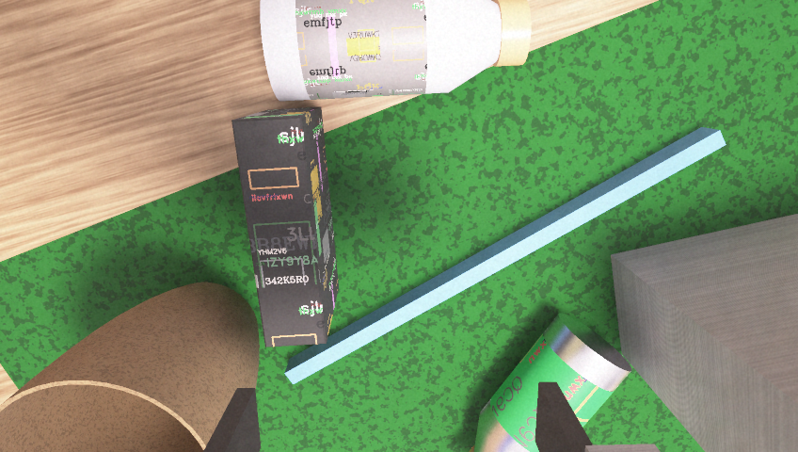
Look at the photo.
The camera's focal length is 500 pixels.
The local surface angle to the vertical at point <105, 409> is 8 deg.
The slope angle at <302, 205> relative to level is 0 deg.
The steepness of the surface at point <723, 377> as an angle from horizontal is 90 deg.
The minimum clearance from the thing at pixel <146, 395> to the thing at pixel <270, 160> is 14 mm.
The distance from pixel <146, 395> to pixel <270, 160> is 101 mm.
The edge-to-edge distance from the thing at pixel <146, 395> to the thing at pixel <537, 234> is 18 mm.
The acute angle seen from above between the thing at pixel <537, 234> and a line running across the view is 31 deg.
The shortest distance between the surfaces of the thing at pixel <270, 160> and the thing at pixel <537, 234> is 25 mm.
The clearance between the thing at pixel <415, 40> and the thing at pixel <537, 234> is 85 mm.
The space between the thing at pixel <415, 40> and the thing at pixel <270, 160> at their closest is 5 mm.
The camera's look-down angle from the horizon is 73 deg.
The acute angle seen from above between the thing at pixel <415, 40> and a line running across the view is 3 deg.
